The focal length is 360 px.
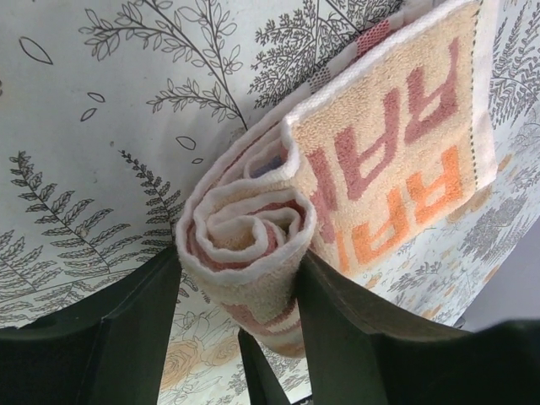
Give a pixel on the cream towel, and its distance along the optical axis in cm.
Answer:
(406, 143), 17.9 cm

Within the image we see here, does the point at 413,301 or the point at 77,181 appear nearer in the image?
the point at 77,181

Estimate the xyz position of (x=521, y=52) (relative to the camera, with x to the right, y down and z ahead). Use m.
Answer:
(0.164, -0.098, 0.250)

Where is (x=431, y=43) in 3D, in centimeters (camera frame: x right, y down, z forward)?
(6.6, -6.5, 15.3)

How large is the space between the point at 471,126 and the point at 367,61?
8.9 centimetres

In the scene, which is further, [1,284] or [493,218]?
[493,218]

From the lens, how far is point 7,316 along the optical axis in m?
0.114

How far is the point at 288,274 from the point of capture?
124mm

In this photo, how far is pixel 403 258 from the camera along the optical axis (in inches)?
12.79

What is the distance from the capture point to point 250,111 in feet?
0.439

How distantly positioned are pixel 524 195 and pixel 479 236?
8.5cm

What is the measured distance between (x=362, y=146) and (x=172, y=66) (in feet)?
0.297

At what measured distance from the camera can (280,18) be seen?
0.398 feet

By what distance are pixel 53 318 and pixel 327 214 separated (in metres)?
0.123

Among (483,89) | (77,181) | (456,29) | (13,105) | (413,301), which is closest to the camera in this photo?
(13,105)

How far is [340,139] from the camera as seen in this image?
153 millimetres

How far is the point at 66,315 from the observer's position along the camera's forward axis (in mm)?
75

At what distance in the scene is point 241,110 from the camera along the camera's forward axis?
0.131 m
